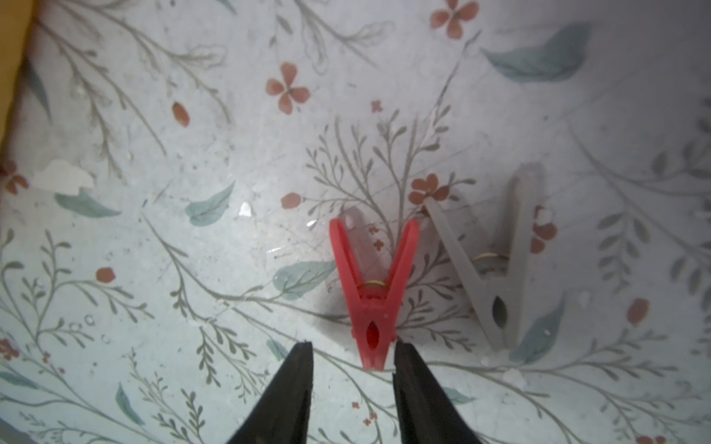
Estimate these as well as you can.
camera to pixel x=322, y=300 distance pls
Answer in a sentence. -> It's 0.105 m away.
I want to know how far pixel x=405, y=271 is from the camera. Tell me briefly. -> About 0.092 m.
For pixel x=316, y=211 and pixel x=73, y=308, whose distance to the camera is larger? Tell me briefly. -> pixel x=73, y=308
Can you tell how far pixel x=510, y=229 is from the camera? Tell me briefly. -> About 0.087 m.
